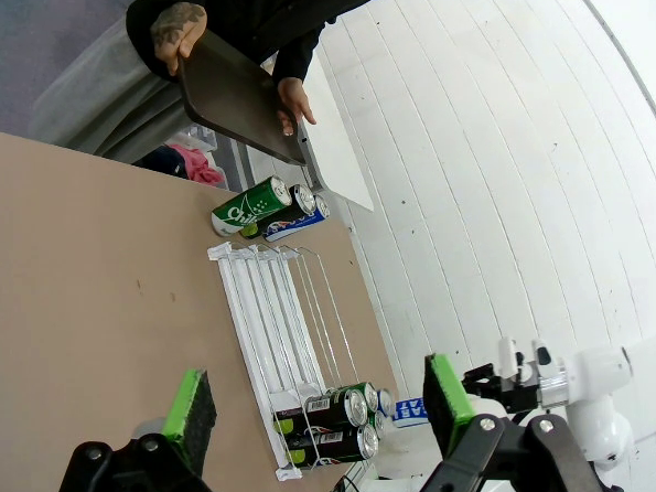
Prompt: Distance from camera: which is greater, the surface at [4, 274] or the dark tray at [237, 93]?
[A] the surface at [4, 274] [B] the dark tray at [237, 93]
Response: B

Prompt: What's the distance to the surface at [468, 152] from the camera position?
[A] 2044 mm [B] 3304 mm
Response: A

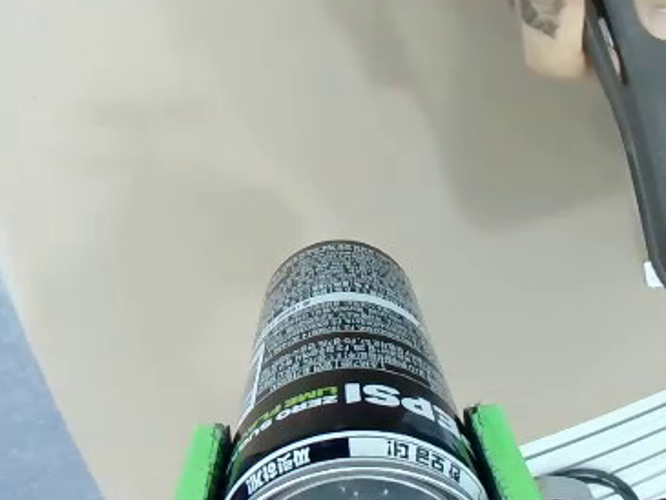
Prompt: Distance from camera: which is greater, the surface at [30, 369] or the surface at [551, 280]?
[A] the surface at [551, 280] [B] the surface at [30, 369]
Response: B

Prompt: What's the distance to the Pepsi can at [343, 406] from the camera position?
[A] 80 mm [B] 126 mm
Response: B

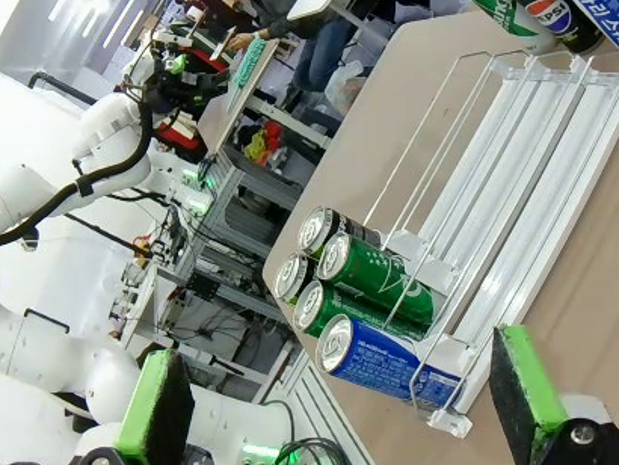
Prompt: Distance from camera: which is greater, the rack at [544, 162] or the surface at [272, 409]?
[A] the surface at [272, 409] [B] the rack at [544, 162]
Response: A

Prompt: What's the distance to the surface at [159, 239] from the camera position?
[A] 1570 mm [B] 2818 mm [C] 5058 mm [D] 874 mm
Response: B

